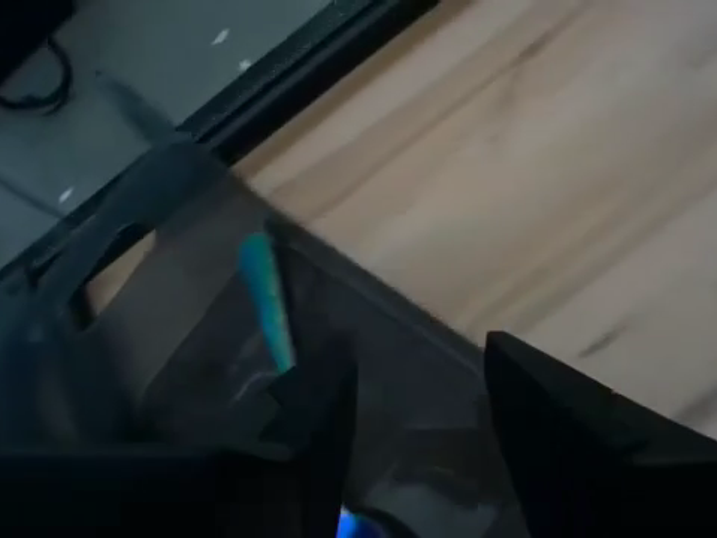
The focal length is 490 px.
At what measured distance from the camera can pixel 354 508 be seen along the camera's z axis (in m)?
0.205

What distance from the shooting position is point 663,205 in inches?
8.14

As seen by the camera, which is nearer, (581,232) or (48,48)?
(581,232)

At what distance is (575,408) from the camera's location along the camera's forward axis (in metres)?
0.067

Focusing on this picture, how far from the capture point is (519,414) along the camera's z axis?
84mm

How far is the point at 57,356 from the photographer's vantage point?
0.277m

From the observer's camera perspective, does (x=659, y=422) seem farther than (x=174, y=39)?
No

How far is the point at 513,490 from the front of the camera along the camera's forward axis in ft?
0.627

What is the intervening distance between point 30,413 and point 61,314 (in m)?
0.055

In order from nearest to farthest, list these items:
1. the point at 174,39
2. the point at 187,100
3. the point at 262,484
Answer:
the point at 262,484
the point at 187,100
the point at 174,39

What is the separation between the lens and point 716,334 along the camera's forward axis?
185 millimetres

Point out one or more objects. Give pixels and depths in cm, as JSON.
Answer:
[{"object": "bin", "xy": [130, 320], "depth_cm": 28.0}, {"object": "teal-handled spoon", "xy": [265, 301], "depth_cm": 25.2}]

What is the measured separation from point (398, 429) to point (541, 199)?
12.6 centimetres

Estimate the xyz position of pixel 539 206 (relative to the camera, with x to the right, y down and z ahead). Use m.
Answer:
(0.087, -0.029, 0.225)

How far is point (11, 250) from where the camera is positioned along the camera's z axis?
5.236ft

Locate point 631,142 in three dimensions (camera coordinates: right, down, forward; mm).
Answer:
(129, -60, 220)

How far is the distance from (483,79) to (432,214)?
0.269ft

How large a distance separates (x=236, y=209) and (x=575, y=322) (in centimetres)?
18.9
